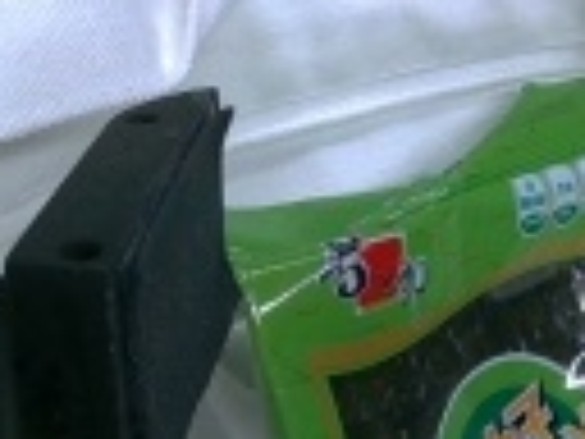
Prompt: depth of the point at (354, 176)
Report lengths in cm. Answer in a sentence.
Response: The camera is separated from the point at (354, 176) by 20.5 centimetres.

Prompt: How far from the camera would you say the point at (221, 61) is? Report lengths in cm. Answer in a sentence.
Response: From the lens, the point at (221, 61) is about 18.1 centimetres away.

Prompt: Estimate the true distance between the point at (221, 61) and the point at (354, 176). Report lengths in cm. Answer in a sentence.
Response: A straight line from the point at (221, 61) to the point at (354, 176) would be 4.0 centimetres long.

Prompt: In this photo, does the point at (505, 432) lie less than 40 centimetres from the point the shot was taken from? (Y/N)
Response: Y

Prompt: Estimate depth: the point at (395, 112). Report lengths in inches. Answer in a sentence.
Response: The estimated depth of the point at (395, 112) from the camera is 8.1 inches.

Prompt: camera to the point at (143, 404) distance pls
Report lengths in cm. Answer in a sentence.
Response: The estimated depth of the point at (143, 404) from the camera is 8.2 centimetres.

